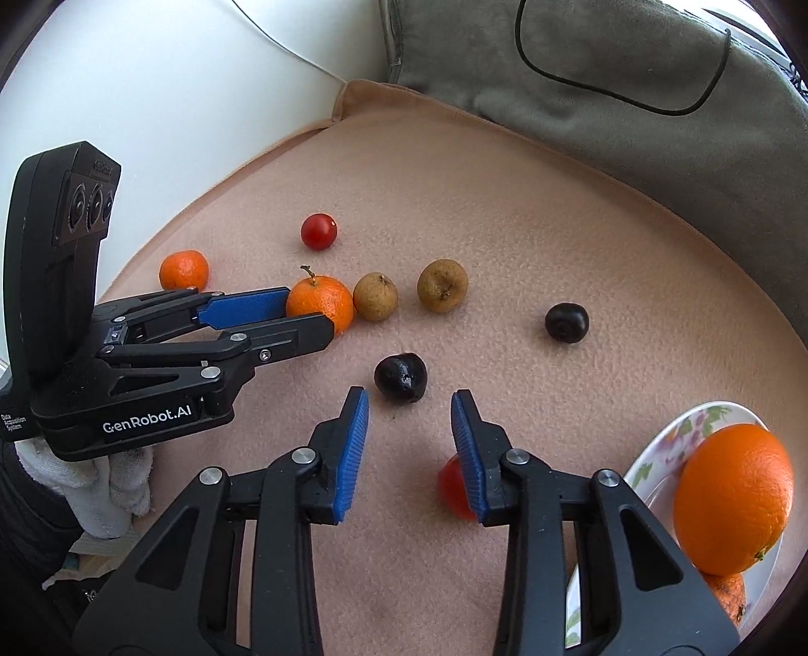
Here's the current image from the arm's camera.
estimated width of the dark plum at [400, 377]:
1.0 inches
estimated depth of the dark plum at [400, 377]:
5.4 inches
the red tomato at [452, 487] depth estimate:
4.2 inches
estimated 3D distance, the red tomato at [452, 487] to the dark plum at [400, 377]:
2.1 inches
